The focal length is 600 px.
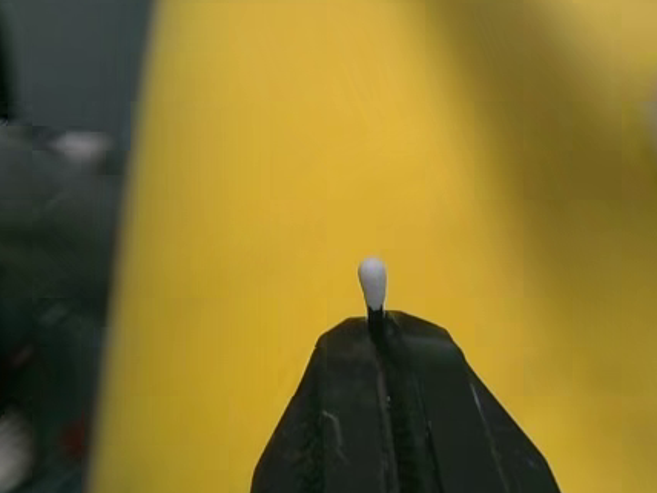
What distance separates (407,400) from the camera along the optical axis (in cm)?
7.0

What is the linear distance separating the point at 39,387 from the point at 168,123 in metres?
0.741

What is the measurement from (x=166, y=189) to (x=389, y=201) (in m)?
0.066

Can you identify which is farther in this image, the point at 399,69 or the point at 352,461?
the point at 399,69

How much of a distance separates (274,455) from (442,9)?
0.681ft

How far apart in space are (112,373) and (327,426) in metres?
0.097

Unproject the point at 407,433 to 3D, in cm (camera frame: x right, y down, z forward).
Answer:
(0.9, 2.1, 6.7)

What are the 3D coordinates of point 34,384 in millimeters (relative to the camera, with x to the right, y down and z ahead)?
(-395, 186, 794)

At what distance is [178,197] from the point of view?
0.175 m

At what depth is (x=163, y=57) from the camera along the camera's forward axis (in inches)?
8.00

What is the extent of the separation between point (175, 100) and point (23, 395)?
73.0cm

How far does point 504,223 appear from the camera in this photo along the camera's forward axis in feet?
0.600

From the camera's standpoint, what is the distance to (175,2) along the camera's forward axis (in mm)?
218

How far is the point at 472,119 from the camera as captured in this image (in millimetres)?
204

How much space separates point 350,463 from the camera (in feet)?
0.203

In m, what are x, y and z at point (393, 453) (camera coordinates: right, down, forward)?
(0.007, 0.023, 0.065)

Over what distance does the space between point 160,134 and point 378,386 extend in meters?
0.137

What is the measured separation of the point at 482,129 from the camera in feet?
0.665

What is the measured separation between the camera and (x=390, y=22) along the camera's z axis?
22.4 centimetres
